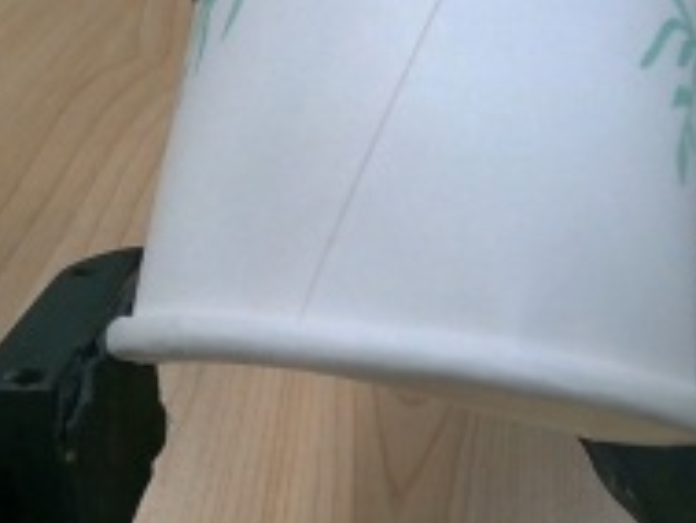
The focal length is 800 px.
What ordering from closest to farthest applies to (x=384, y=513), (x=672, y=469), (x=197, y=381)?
1. (x=672, y=469)
2. (x=384, y=513)
3. (x=197, y=381)

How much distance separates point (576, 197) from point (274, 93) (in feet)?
0.077

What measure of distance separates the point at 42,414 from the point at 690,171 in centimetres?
6.0

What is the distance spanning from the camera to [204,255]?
6.2cm

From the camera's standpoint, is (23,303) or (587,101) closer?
(587,101)

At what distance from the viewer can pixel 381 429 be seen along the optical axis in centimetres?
20.7

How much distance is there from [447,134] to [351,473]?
15.1cm

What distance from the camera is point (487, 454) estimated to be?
0.676 ft

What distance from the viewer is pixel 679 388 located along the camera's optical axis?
0.061 m

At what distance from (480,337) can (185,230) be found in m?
0.025

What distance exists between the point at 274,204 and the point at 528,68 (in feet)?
0.068

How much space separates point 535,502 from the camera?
0.648 ft

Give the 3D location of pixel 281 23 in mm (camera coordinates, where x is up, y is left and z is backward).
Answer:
(18, 5, -63)

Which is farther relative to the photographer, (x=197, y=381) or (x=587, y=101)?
(x=197, y=381)

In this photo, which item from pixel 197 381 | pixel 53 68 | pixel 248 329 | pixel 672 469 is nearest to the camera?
pixel 248 329

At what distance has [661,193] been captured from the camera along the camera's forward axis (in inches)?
2.42

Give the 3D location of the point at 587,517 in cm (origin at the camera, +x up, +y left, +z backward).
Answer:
(-6.4, -5.9, -19.6)

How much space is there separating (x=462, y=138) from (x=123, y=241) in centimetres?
20.3

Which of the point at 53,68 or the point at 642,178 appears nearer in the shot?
the point at 642,178

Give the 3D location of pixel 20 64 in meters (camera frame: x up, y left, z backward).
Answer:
(0.075, 0.126, -0.307)

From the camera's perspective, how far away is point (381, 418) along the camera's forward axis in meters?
0.209

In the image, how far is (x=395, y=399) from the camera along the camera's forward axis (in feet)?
0.705

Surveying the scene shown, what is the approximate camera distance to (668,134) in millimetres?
63
